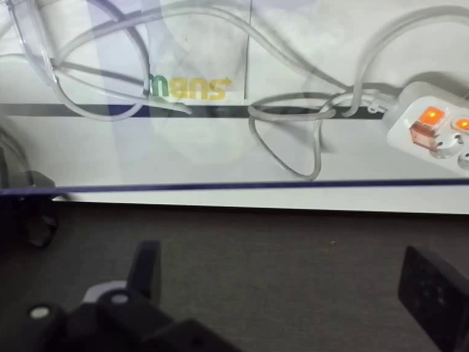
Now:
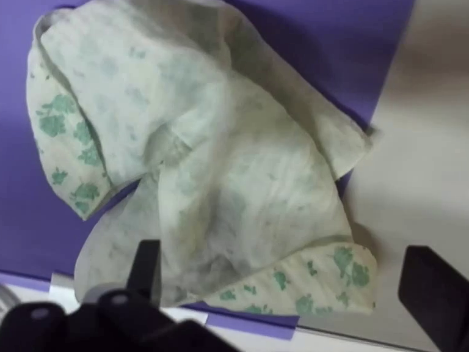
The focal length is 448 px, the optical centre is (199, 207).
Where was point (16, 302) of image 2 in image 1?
[120, 13]
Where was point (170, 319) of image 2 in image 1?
on the gripper
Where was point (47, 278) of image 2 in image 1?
out of view
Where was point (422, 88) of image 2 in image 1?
out of view
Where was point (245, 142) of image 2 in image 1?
out of view
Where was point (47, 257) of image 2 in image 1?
out of view
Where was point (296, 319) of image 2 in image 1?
out of view
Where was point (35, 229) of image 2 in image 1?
out of view
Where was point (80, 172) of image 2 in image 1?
out of view
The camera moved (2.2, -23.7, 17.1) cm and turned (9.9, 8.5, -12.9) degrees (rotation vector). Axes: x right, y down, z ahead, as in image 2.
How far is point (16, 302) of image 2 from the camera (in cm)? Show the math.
Match in image 1: (120, 13)
Lens distortion: small
Corrected for the turn = (120, 13) rotated by (-9.9, -8.5, 12.9) degrees = (93, 75)
Parallax in y = 75 − 302 = -227 px
Pixels from centre = 75 − 207 = -132 px
Depth = (focal length × move down − pixels from centre × move ahead) / parallax = (448 × (-23.7) − (-132) × 17.1) / (-227) = (-10617.6 − (-2257.2)) / (-227) = -8360.4 / (-227) = 36.8 cm
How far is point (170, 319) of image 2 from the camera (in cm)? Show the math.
Match in image 1: it moves with the camera, so can't triangulate
Depth by eye ≈ 10.4 cm
